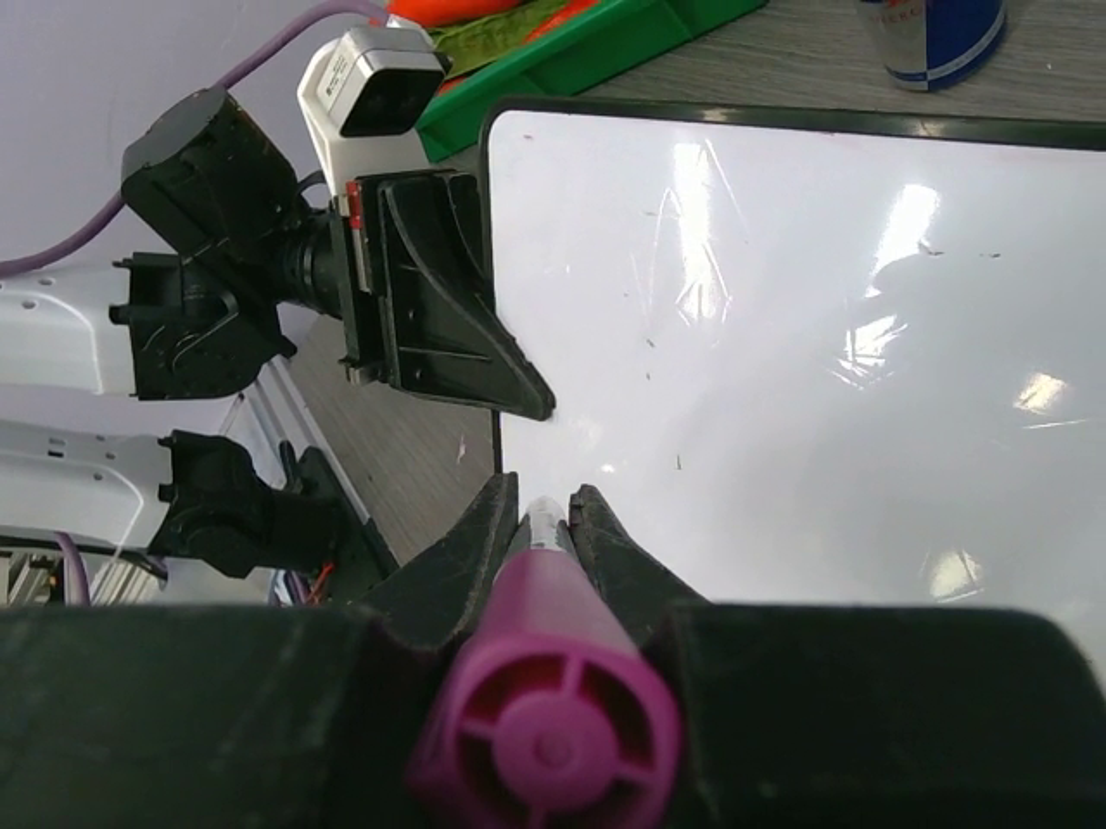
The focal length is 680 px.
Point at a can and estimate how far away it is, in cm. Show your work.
Position in the image: (930, 42)
Endpoints: (877, 45), (997, 45)
Apparent size = 997 - 877 = 120 px
Actual size: about 5.3 cm
Distance = focal length * actual size / apparent size = 680 * 5.3 / 120 = 30.0 cm
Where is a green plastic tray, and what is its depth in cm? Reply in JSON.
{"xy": [616, 35], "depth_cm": 43.9}
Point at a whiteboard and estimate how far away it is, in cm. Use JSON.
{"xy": [819, 346], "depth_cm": 20.8}
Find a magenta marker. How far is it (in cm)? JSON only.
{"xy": [550, 729], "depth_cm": 4.9}
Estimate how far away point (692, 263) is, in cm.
23.3
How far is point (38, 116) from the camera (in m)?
0.556
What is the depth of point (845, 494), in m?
0.217
